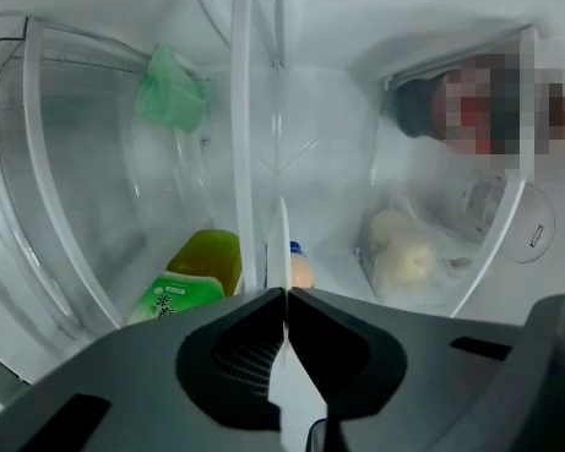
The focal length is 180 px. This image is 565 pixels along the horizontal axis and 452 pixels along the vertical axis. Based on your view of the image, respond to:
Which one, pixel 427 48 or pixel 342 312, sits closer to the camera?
pixel 342 312

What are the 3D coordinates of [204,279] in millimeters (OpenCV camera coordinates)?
(-108, 76, 246)

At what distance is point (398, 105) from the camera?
232 mm

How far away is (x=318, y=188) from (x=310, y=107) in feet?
0.52

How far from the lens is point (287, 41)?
15.0 cm

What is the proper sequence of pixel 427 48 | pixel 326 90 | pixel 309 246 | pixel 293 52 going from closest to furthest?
1. pixel 427 48
2. pixel 293 52
3. pixel 326 90
4. pixel 309 246

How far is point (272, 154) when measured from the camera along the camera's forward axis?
33.1cm

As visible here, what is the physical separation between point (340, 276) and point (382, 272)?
0.09 meters

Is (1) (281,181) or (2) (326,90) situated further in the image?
(1) (281,181)

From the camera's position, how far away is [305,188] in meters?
0.37

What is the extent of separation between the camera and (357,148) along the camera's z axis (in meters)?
0.32

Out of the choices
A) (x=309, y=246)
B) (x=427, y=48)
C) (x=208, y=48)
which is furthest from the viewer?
(x=309, y=246)

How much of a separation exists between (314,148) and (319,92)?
10.5 cm

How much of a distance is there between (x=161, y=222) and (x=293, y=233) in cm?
31.5

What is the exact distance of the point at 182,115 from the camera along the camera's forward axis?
0.727ft

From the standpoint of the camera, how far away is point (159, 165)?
33.3 centimetres

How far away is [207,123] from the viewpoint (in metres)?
0.29

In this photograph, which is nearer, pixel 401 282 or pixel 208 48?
pixel 208 48

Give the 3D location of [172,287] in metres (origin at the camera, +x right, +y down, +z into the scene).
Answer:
(-0.144, 0.084, 0.224)

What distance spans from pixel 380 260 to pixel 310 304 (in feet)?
0.98

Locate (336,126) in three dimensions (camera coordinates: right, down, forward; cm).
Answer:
(10.0, -18.2, 30.3)

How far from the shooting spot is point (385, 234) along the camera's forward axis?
32.2cm

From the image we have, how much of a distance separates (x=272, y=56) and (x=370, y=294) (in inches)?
17.64
